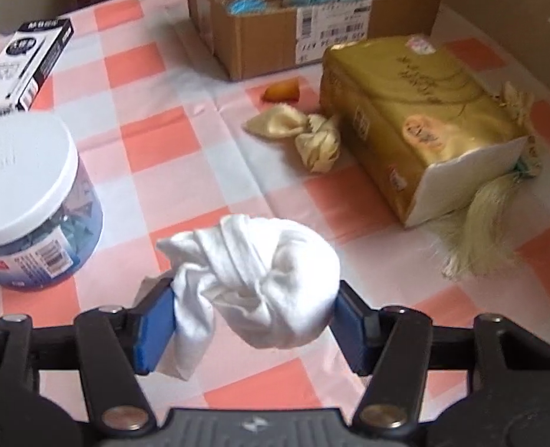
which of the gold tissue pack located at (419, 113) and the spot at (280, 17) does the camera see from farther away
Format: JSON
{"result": "spot at (280, 17)"}
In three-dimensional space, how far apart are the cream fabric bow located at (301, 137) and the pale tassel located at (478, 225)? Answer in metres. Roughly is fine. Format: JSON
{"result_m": 0.14}
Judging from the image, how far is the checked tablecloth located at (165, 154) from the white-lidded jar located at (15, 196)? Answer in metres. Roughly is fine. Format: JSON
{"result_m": 0.13}
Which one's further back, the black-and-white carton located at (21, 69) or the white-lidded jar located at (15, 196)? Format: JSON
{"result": "black-and-white carton"}
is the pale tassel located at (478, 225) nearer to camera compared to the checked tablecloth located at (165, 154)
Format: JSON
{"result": true}
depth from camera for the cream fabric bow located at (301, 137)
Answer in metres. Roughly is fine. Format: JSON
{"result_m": 0.30}
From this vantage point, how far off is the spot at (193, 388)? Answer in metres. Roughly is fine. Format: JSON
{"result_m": 0.22}
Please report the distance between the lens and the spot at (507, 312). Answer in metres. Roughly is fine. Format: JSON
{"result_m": 0.25}
